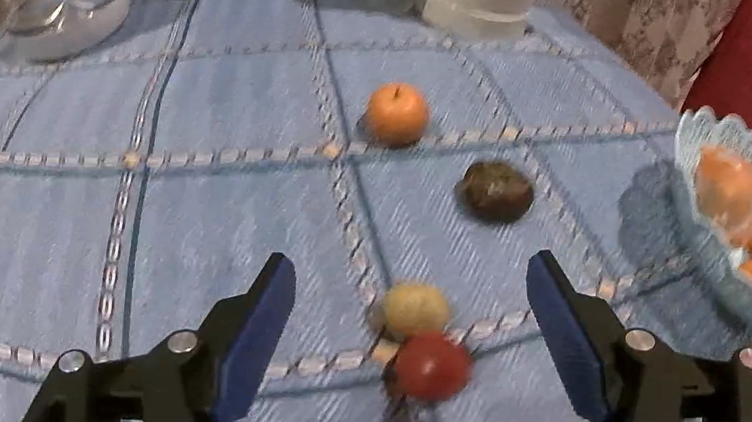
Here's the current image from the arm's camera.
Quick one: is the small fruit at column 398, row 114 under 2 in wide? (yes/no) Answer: yes
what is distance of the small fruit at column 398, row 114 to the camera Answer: about 25.1 cm
